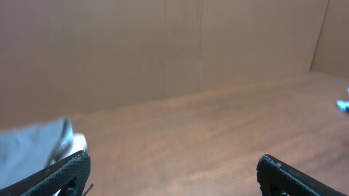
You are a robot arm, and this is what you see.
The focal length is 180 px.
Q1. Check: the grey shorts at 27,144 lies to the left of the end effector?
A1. yes

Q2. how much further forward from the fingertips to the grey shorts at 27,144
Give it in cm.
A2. 16 cm

